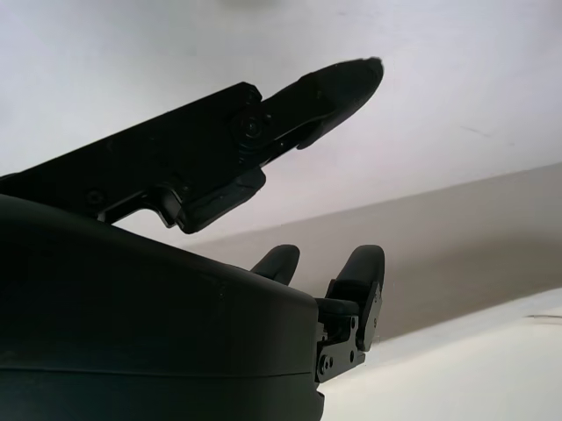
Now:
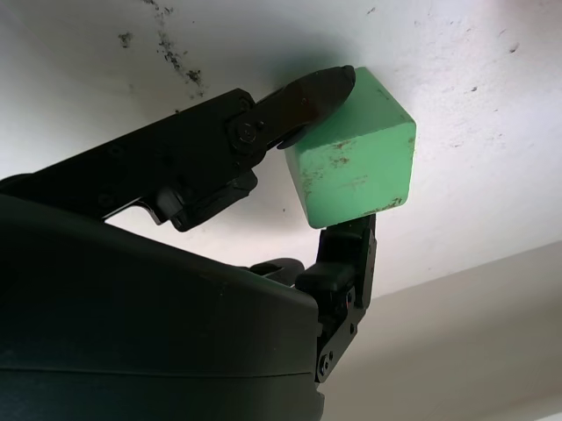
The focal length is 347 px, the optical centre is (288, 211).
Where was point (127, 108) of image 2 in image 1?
out of view
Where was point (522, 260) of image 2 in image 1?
[410, 204]
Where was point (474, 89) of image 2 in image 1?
out of view
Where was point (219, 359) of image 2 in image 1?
on the gripper
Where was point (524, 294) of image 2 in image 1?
[408, 233]
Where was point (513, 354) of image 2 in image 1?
[393, 282]
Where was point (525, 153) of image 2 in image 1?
[396, 49]
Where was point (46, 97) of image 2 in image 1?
out of view
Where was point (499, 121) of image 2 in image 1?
out of view
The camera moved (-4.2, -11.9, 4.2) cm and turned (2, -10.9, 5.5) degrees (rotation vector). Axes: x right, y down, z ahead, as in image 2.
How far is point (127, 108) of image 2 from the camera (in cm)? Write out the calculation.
Match in image 1: out of view, so can't triangulate
Estimated depth ≈ 14.9 cm
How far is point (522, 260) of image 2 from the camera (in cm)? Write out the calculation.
Match in image 1: (410, 204)
Lens distortion: small
Without the rotation = (410, 204) rotated by (-2, 10.9, -5.5) degrees = (490, 200)
Shift in y = 200 - 260 = -60 px
Pixels from centre = 200 - 211 = -11 px
Depth = (focal length × move down - pixels from centre × move ahead) / shift = (347 × (-11.9) - (-11) × 4.2) / (-60) = (-4129.3 - (-46.2)) / (-60) = -4083.1 / (-60) = 68.1 cm
